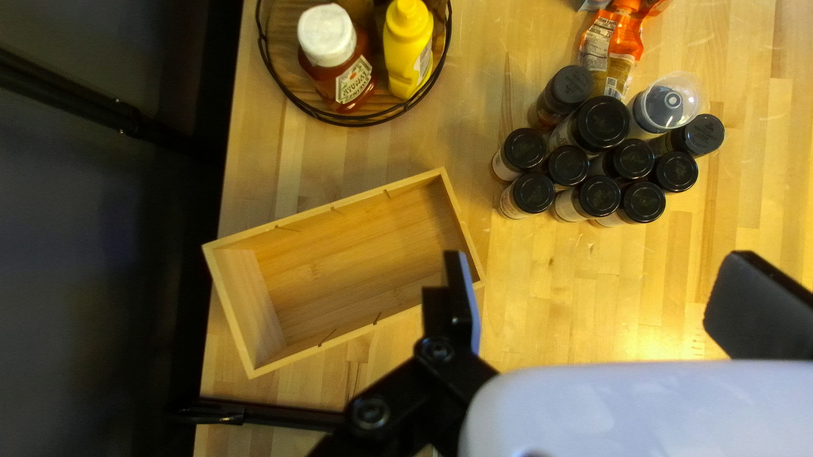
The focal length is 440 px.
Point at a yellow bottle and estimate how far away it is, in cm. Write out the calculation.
Position in the image: (406, 50)
Edge pixels: (383, 49), (430, 49)
Apparent size = 430 − 383 = 47 px
Actual size ≈ 5.0 cm
Distance = focal length × actual size / apparent size = 440 × 5.0 / 47 = 46.8 cm
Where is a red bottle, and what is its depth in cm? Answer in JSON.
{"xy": [360, 54], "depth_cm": 47.3}
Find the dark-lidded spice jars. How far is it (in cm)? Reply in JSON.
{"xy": [599, 123], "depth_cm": 44.8}
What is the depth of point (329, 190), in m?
0.585
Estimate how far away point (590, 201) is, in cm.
46.7
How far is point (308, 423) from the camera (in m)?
0.557
